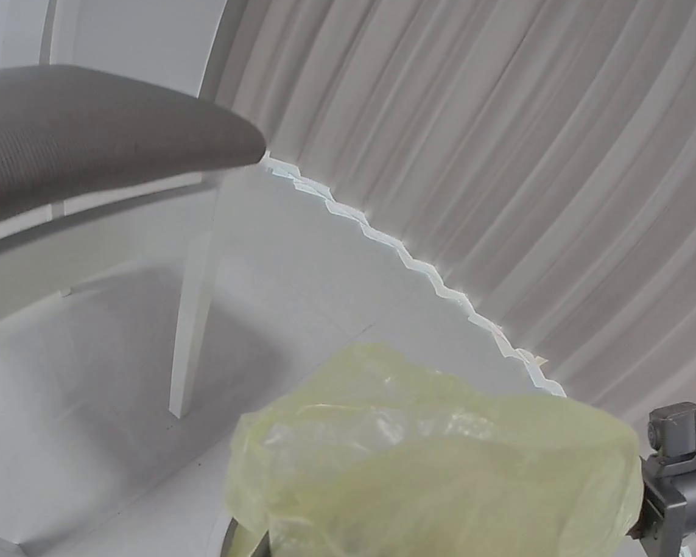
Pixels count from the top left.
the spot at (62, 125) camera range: 0.116 metres
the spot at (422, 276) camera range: 1.391 metres
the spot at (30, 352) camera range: 0.371 metres
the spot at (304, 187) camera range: 1.593 metres
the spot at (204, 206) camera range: 0.240 metres
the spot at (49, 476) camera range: 0.256 metres
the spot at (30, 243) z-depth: 0.113 metres
